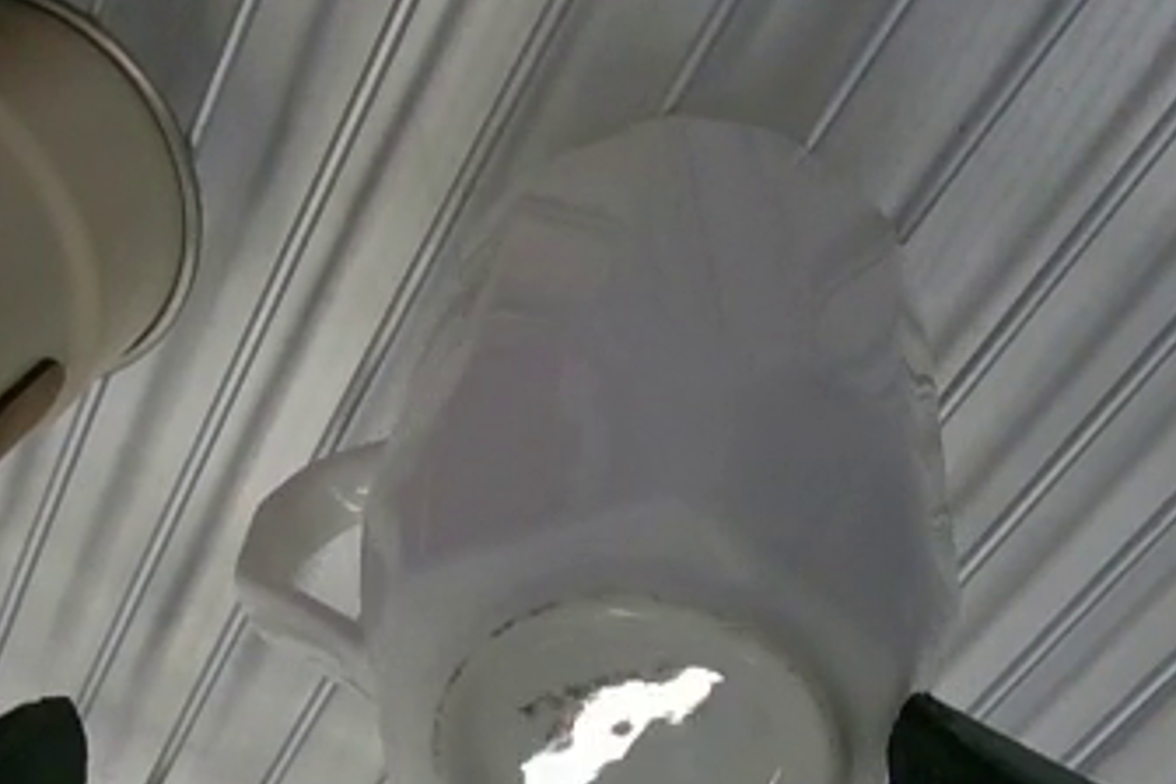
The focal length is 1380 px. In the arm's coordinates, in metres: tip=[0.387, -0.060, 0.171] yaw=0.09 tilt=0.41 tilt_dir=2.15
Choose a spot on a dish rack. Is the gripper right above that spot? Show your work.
Dish rack: at (1163, 376)
Spot straight below the gripper: (476, 701)
Error right in the picture ≈ 0.109 m
Error up in the picture ≈ -0.022 m, after correcting for the viewing angle (in raw pixels, the point is above the landing spot)
Picture right, in the arm's axes = (cos(yaw), sin(yaw)) = (cos(0.09), sin(0.09)) = (0.996, 0.090)
Picture up, in the arm's axes = (-sin(yaw), cos(yaw)) = (-0.090, 0.996)
Move = error right * picture right + error up * picture up = 0.109 * (0.996, 0.090) + (-0.022) * (-0.090, 0.996) = (0.111, -0.012) m
New position = tip + move = (0.387, -0.060) + (0.111, -0.012) = (0.498, -0.072) m
Length of the move = sqrt(0.111^2 + (-0.012)^2) = 0.112 m
Lined up (within 0.02 m)? 0.112 >= 0.02, so no
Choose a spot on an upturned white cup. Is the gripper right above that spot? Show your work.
Upturned white cup: at (691, 516)
Spot straight below the gripper: (476, 701)
Error right in the picture ≈ 0.021 m
Error up in the picture ≈ 0.022 m
Picture right, in the arm's axes = (cos(yaw), sin(yaw)) = (cos(0.09), sin(0.09)) = (0.996, 0.090)
Picture up, in the arm's axes = (-sin(yaw), cos(yaw)) = (-0.090, 0.996)
Move = error right * picture right + error up * picture up = 0.021 * (0.996, 0.090) + 0.022 * (-0.090, 0.996) = (0.019, 0.024) m
New position = tip + move = (0.387, -0.060) + (0.019, 0.024) = (0.406, -0.036) m
Length of the move = sqrt(0.019^2 + 0.024^2) = 0.031 m
Lined up (within 0.02 m)? 0.031 >= 0.02, so no
